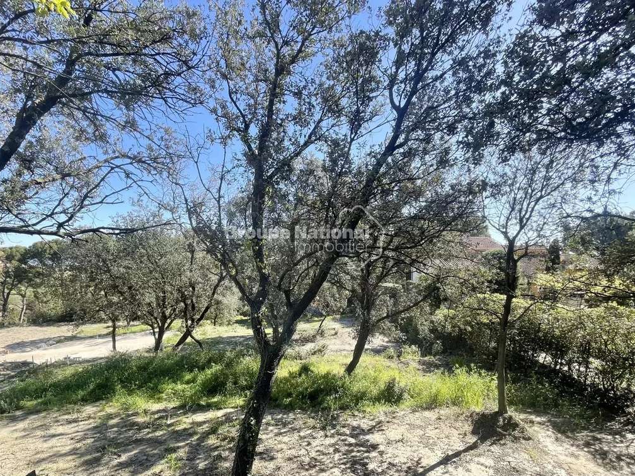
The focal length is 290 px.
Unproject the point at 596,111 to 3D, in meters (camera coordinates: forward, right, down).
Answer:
(2.41, 2.28, -1.03)

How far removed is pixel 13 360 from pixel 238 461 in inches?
744

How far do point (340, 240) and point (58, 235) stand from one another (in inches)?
183

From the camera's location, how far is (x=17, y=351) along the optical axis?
1794 centimetres

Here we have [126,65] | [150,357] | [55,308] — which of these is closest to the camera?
[126,65]

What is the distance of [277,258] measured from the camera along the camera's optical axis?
4.32m

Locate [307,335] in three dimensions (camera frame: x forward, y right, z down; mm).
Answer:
(15571, -567, 5255)

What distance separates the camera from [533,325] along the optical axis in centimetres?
862

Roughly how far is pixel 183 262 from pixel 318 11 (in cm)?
888

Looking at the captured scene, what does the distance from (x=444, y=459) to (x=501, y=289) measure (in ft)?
9.26

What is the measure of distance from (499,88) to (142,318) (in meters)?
14.1

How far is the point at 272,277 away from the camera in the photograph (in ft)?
14.6

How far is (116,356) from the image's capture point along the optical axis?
434 inches

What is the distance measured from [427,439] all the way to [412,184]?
4.44 m

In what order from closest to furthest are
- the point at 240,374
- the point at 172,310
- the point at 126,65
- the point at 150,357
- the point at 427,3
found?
the point at 427,3
the point at 126,65
the point at 240,374
the point at 150,357
the point at 172,310

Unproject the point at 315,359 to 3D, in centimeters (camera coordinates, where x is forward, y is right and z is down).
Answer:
(1070, -6, 449)

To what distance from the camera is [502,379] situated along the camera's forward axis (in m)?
5.33

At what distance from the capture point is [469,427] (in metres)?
5.40

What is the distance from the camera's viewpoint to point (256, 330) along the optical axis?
14.6 feet

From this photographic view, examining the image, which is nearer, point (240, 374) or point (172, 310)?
point (240, 374)

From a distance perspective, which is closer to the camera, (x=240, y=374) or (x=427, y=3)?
(x=427, y=3)

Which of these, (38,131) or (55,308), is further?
(55,308)

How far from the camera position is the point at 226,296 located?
11.7m
